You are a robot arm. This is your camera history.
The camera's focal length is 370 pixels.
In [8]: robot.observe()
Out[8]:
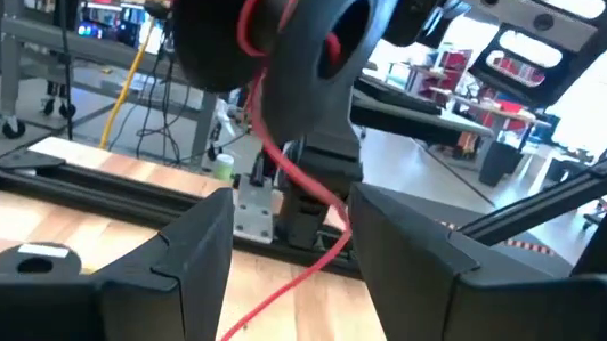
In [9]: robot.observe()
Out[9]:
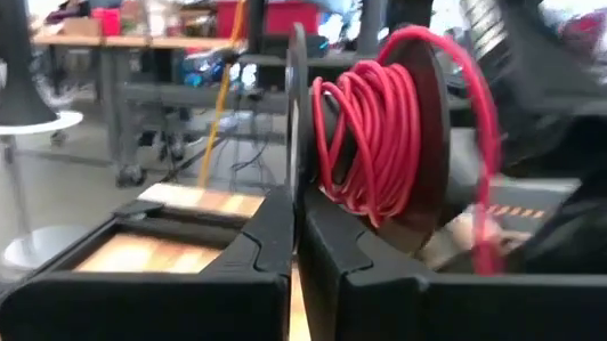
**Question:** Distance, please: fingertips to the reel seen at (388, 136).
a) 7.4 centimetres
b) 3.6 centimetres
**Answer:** b

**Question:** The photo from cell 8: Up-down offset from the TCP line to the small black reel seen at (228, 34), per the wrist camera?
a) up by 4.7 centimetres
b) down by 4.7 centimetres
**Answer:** a

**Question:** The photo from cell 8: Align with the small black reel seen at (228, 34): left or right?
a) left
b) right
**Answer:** a

